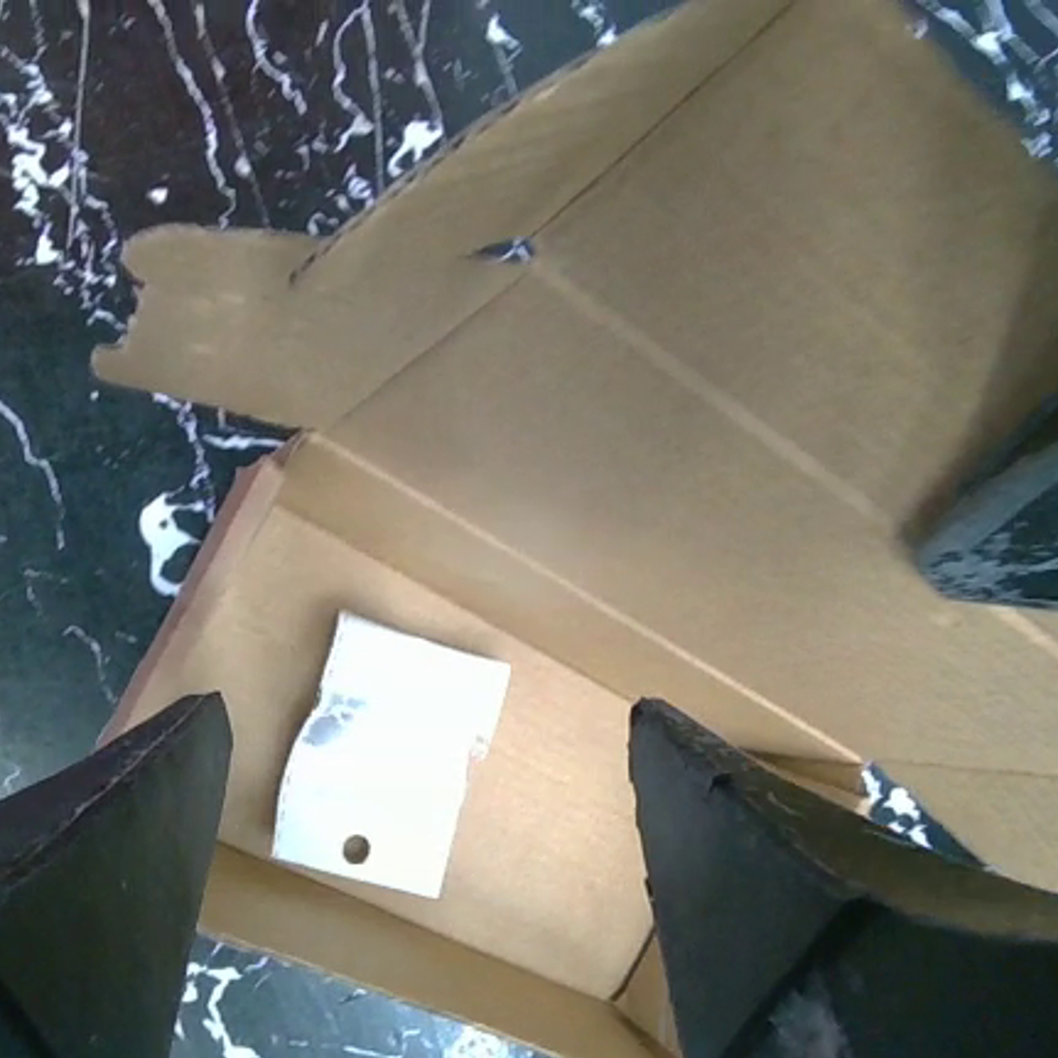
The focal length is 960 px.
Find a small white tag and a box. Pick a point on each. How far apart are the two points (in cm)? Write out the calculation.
Small white tag: pixel (396, 730), depth ~ 25.6 cm
Box: pixel (632, 460), depth ~ 15.6 cm
Difference across the image ~ 7.2 cm
Depth difference = 25.6 - 15.6 = 10.0 cm
Total distance = sqrt(difference across the image**2 + depth difference**2) = sqrt(7.2**2 + 10.0**2) = 12.3 cm
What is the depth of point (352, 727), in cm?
25.4
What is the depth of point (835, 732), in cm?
23.8
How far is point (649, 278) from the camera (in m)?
0.114
